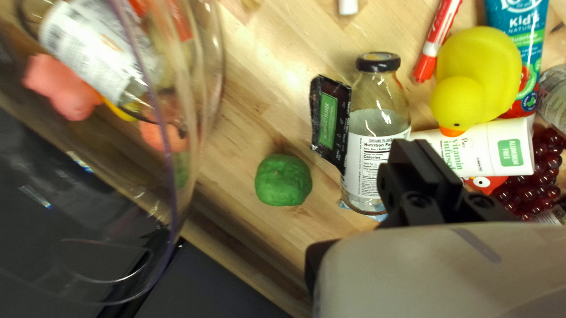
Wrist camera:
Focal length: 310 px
For someone standing across from the camera and looking straight back at it, is the yellow duck to the left or right of the dark packet @ [330, 119]?
Answer:
left
If the left and right halves of the photo were swapped, would the yellow duck end up in the left half?
Answer:
yes
